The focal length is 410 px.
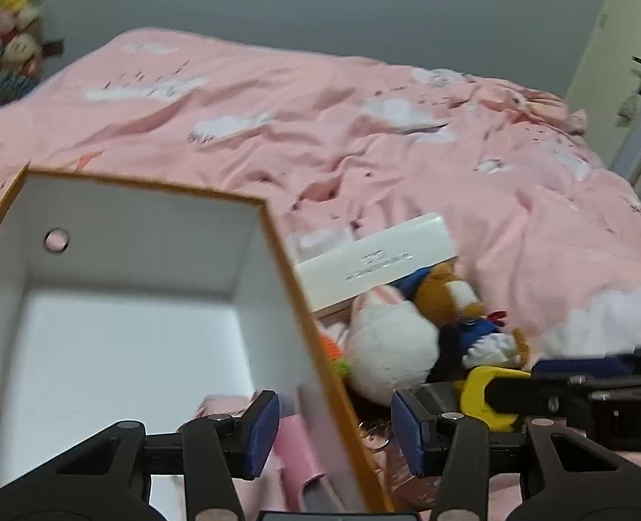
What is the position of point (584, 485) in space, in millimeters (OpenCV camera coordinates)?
(49, 41, 56)

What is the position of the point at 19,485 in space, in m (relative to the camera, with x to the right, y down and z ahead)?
(-0.059, 0.041, 0.054)

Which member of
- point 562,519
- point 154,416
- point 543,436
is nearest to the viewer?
point 562,519

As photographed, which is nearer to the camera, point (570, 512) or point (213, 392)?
point (570, 512)

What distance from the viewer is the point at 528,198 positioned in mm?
386

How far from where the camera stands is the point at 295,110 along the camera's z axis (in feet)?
1.946

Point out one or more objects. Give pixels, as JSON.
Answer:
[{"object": "pink duvet", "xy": [393, 121]}]

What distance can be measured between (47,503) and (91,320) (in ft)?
0.937

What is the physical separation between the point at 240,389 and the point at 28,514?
25.6cm

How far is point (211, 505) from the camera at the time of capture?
0.199 feet

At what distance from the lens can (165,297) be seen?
1.118ft

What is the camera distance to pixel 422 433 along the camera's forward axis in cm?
9.9

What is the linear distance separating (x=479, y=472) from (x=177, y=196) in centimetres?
28.4

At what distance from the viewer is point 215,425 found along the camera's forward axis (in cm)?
9.6

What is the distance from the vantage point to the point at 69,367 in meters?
0.260

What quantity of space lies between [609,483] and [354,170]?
48.9 centimetres

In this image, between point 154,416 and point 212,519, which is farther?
point 154,416

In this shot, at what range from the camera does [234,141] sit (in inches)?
20.99
